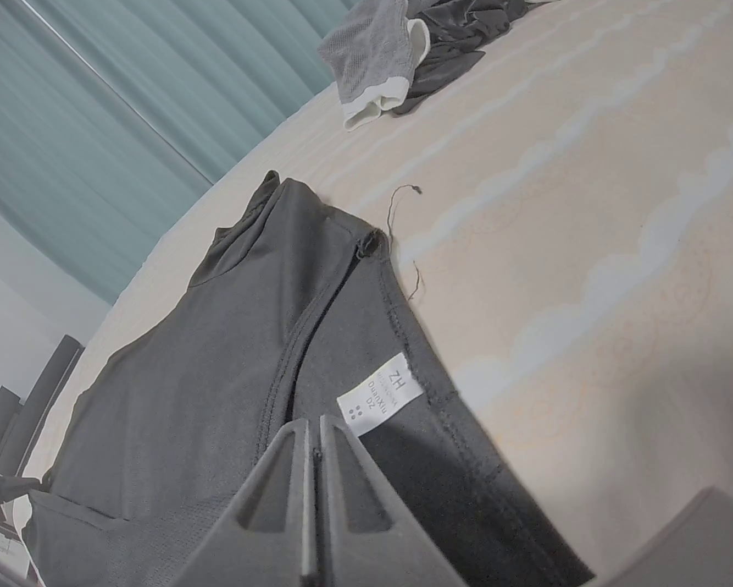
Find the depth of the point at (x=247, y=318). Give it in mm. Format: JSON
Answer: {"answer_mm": 189}
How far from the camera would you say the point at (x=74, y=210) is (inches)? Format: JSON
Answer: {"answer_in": 48.7}
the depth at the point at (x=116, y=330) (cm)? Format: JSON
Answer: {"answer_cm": 52.1}
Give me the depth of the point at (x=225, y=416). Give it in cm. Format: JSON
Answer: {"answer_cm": 13.4}
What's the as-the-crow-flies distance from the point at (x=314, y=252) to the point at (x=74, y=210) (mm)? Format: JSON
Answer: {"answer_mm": 2249}
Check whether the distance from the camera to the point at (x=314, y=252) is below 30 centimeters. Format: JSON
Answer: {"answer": true}
